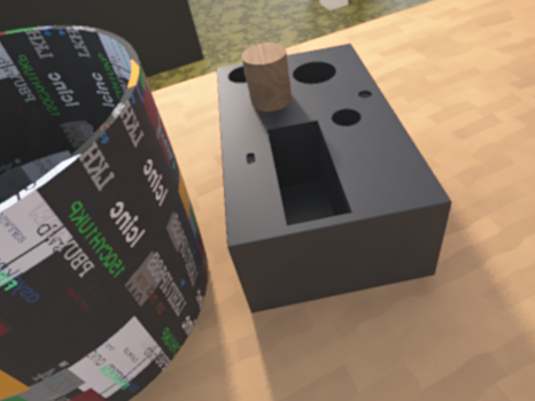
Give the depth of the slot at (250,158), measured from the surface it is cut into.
About 3 millimetres.
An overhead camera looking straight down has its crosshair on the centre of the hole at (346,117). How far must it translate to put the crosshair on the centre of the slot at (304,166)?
About 57 millimetres.
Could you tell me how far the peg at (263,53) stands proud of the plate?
About 39 millimetres.
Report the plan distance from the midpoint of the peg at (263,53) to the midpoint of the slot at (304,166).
About 83 millimetres.
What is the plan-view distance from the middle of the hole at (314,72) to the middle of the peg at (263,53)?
About 49 millimetres.
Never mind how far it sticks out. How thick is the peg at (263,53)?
About 33 millimetres.
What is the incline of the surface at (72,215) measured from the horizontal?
About 90°.
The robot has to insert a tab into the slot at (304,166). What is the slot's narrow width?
About 37 millimetres.
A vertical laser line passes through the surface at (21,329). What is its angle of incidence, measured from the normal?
About 89°.
